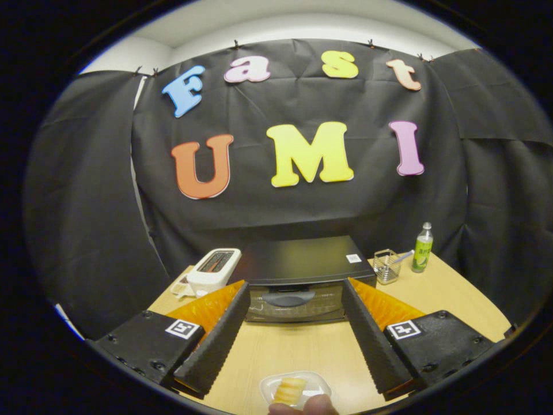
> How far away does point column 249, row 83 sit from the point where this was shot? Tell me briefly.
About 69.8 centimetres.
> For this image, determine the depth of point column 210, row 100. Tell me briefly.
That's 72.3 centimetres.
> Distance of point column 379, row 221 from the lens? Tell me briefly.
It's 74.2 centimetres away.
